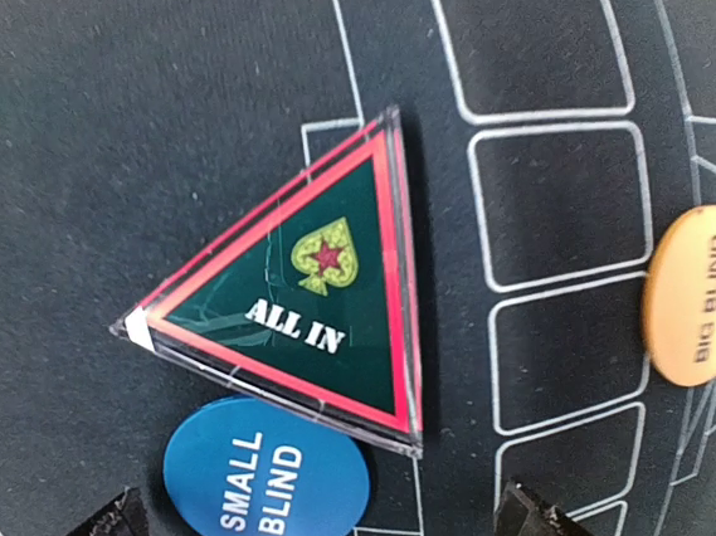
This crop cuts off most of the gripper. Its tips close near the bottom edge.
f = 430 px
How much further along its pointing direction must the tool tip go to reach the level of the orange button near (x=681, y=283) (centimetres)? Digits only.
1.2
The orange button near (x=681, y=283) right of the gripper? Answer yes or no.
yes
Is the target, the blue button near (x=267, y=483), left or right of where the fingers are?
left
